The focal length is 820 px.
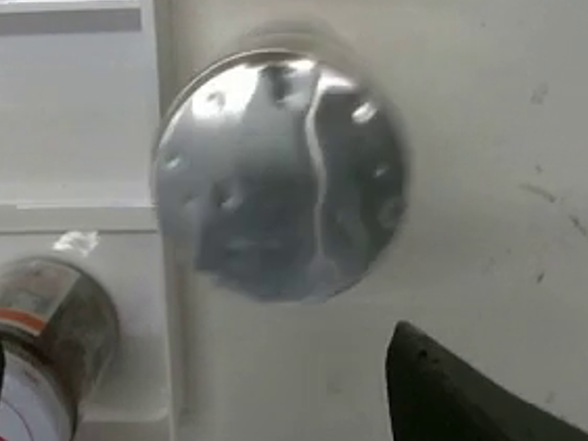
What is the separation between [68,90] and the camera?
1.038ft

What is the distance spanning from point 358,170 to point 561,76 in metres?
0.17

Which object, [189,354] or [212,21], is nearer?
[212,21]

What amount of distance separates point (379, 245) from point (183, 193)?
0.04 m

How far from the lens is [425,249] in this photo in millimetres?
339

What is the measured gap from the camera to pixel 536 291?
34.3cm

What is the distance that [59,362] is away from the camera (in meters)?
0.27

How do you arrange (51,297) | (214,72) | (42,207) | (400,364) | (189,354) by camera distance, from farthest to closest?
(189,354), (42,207), (51,297), (214,72), (400,364)

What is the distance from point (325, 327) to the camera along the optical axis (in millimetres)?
349

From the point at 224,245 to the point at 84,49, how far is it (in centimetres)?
16.2

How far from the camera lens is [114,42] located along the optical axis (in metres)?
0.31

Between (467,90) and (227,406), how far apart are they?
16.8cm

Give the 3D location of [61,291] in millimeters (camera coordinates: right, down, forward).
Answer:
(-90, 28, 311)

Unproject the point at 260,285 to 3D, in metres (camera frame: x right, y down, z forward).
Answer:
(-0.008, 0.015, 0.185)

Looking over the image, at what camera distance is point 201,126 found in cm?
17.4

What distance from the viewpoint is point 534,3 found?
1.024 ft

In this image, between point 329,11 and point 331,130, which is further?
point 329,11

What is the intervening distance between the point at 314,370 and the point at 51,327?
0.398ft

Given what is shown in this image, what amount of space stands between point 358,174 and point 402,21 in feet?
0.51

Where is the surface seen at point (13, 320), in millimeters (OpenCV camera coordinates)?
(-98, 35, 277)

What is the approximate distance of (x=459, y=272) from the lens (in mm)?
341

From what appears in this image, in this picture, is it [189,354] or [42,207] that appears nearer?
[42,207]

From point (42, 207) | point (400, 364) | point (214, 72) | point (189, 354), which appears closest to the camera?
point (400, 364)
